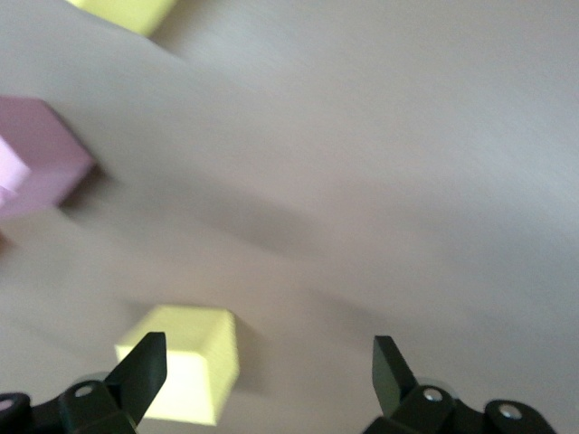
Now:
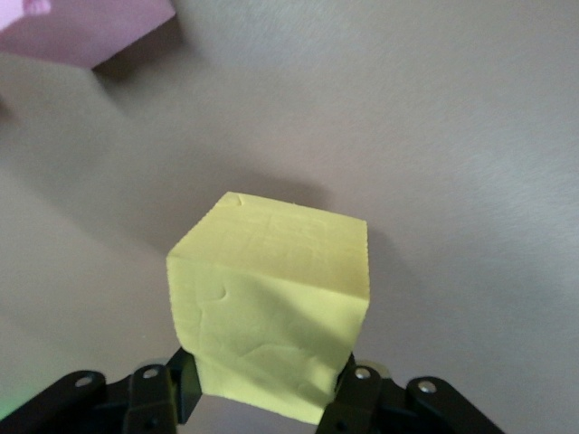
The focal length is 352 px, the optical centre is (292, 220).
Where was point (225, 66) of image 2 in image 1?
[135, 184]
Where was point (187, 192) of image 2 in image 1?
[135, 268]
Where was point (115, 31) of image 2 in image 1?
[61, 183]
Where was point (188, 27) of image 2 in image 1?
[107, 166]
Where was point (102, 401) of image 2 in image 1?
on the gripper
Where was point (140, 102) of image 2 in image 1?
[91, 218]
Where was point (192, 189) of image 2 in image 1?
[137, 266]
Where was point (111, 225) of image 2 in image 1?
[93, 303]
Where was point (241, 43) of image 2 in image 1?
[140, 168]
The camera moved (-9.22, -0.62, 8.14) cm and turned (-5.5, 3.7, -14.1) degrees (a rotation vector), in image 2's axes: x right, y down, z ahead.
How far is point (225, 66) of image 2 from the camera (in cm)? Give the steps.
Match in image 1: (135, 184)
Lens distortion: small
Without the rotation = (135, 184) rotated by (5.5, -3.7, 14.1) degrees = (122, 106)
Parallax in x = 122 - 225 = -103 px
Pixels from centre = 122 - 292 = -170 px
Depth = (focal length * move right - pixels from centre * move ahead) / parallax = (352 * (-9.22) - (-170) * 8.14) / (-103) = (-3245.44 - (-1383.8)) / (-103) = -1861.64 / (-103) = 18.1 cm
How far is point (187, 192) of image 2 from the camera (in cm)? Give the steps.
Match in image 1: (135, 268)
Lens distortion: small
Without the rotation = (135, 268) rotated by (5.5, -3.7, 14.1) degrees = (105, 192)
Parallax in x = 105 - 187 = -82 px
Pixels from centre = 105 - 292 = -187 px
Depth = (focal length * move right - pixels from centre * move ahead) / parallax = (352 * (-9.22) - (-187) * 8.14) / (-82) = (-3245.44 - (-1522.18)) / (-82) = -1723.26 / (-82) = 21.0 cm
